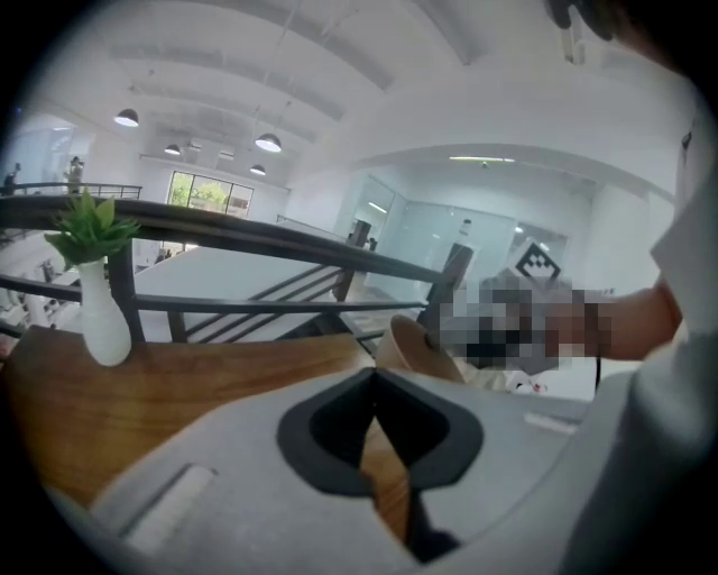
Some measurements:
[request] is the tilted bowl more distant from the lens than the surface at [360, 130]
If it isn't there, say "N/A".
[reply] no
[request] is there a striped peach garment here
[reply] no
